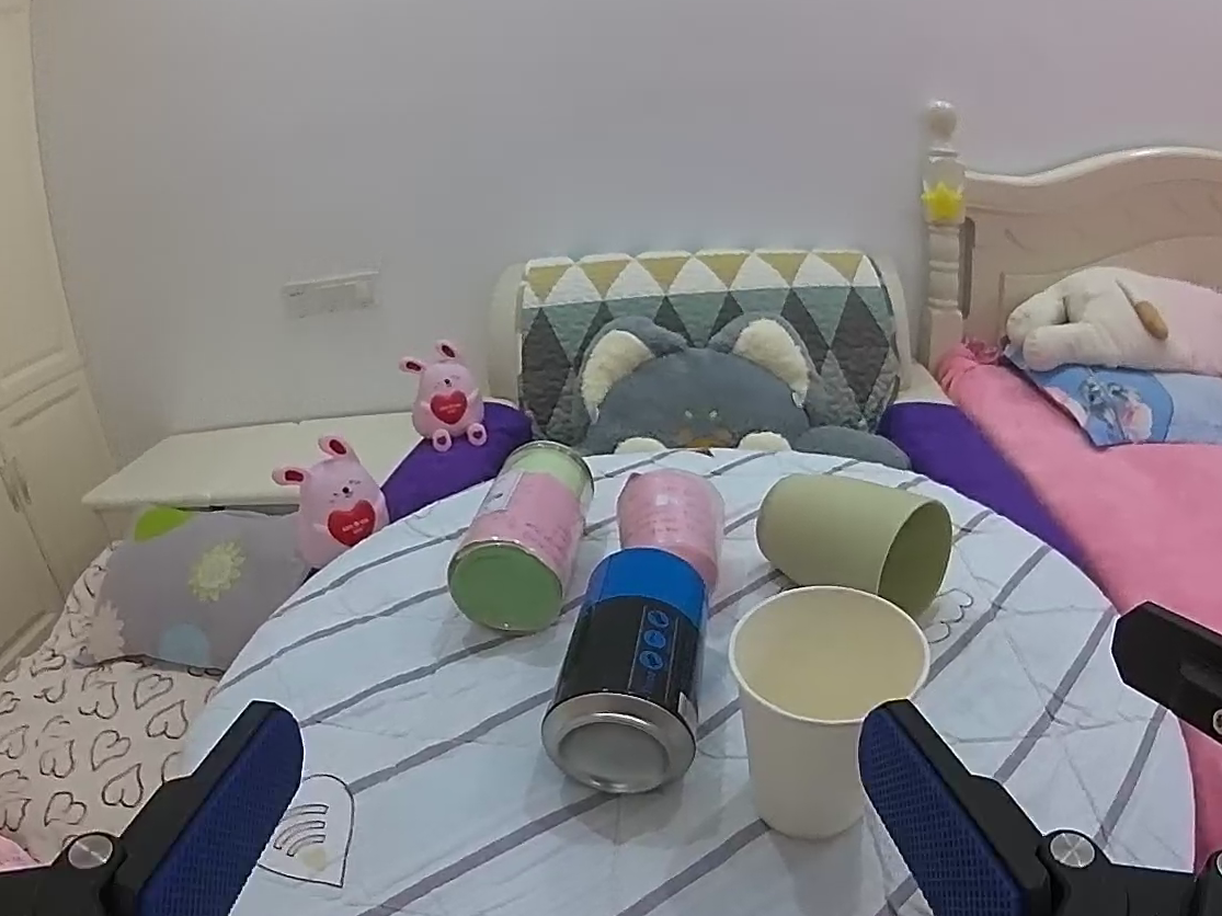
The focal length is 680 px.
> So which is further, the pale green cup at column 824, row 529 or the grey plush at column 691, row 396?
The grey plush, it's more distant.
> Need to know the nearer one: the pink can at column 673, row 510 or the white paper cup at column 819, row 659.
Looks like the white paper cup.
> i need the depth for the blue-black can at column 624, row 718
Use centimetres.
That's 25.4 cm.
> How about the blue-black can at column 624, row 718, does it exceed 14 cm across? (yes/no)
No
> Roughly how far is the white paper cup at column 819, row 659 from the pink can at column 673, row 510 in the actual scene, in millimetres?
I'd say 151 mm.
